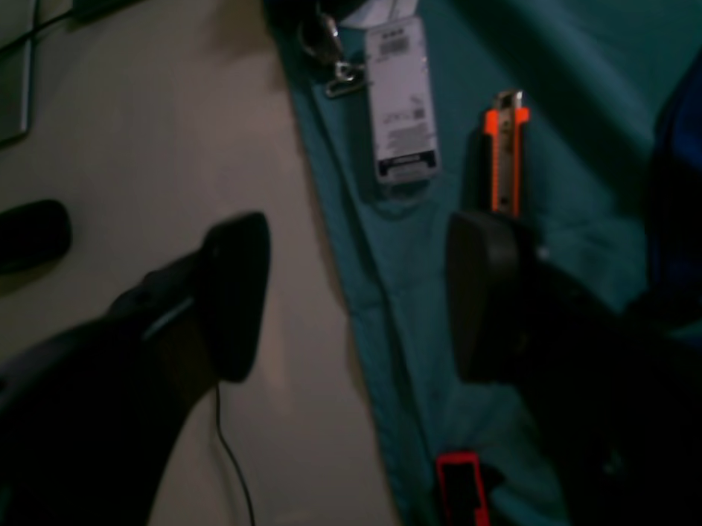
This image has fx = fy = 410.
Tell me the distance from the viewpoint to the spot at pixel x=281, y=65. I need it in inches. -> 14.5 in.
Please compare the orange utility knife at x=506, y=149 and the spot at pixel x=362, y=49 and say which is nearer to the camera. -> The orange utility knife at x=506, y=149.
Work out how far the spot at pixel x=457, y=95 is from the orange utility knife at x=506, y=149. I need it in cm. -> 6.2 cm.
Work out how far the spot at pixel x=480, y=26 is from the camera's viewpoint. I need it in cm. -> 31.2 cm.
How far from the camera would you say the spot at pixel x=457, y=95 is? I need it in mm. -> 314 mm.
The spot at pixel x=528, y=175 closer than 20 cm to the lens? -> Nope.
